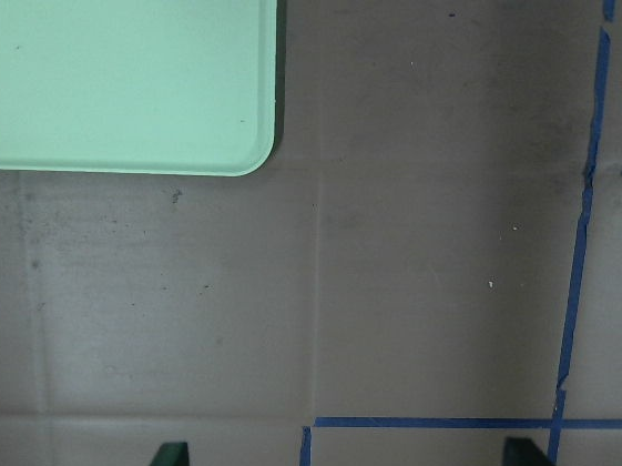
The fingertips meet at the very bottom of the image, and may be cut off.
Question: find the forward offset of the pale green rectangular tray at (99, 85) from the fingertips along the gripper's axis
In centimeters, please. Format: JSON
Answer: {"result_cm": 27.1}

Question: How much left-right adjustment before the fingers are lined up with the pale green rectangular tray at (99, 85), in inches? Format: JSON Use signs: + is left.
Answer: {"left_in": 7.1}

